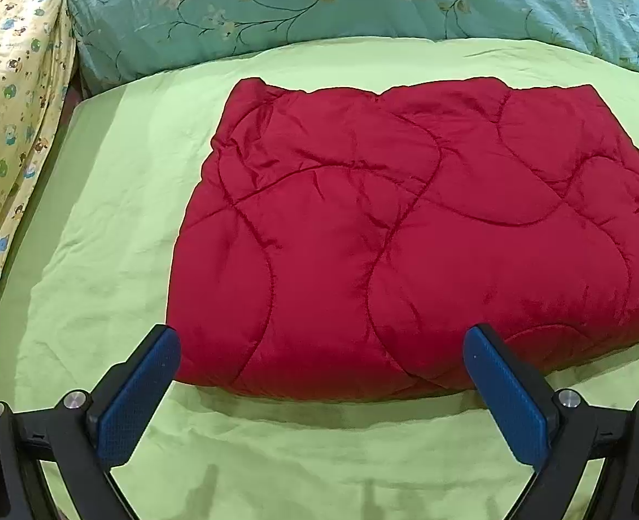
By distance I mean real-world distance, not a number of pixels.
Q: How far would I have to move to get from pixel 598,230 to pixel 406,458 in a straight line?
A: approx. 226 mm
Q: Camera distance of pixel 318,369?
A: approx. 196 mm
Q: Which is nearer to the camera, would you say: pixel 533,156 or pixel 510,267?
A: pixel 510,267
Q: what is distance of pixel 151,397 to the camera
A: approx. 87 mm
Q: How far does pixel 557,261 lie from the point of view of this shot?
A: approx. 183 mm
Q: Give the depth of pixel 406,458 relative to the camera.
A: approx. 216 mm
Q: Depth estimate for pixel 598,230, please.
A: approx. 194 mm
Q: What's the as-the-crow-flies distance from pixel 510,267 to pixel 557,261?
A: approx. 38 mm
